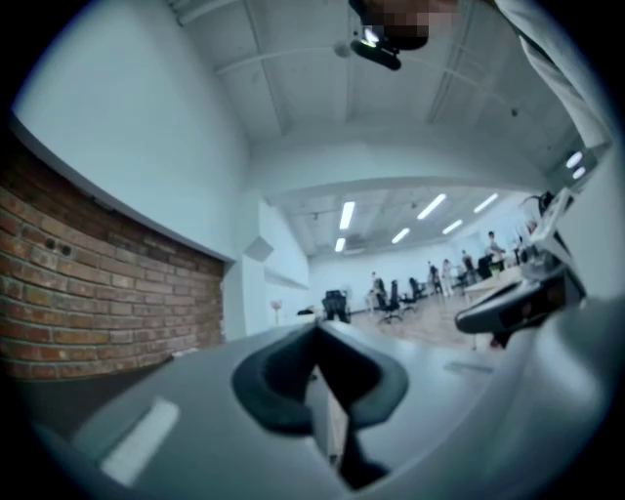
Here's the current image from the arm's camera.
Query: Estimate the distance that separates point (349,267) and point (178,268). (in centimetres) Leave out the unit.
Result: 505.4
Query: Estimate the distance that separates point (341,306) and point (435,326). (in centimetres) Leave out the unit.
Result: 195.9
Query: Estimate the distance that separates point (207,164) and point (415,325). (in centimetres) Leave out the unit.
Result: 416.0
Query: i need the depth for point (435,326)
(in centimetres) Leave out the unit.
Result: 221.1
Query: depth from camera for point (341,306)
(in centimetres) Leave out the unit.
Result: 280.7
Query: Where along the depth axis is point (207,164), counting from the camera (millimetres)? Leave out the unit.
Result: 853
